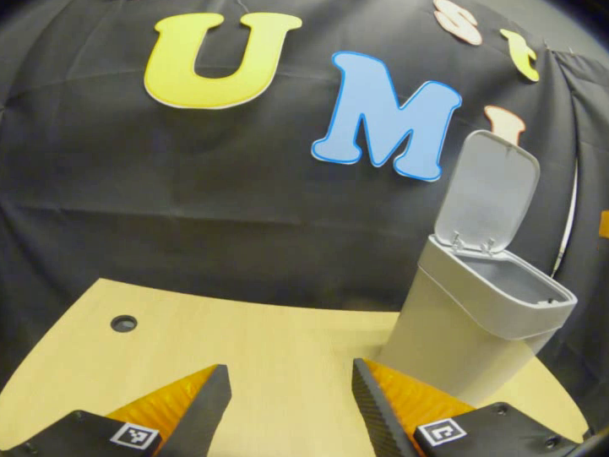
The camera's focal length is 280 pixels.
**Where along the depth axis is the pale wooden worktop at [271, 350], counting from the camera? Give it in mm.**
It's about 450 millimeters away.

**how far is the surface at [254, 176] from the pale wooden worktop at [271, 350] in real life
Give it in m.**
I get 0.412 meters.

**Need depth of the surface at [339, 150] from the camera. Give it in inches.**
The camera is 23.3 inches from the surface at [339, 150].

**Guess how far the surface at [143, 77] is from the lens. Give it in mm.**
About 448 millimeters from the camera.

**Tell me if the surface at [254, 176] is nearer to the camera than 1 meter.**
yes

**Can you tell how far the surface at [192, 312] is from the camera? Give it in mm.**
The surface at [192, 312] sits about 516 millimeters away.

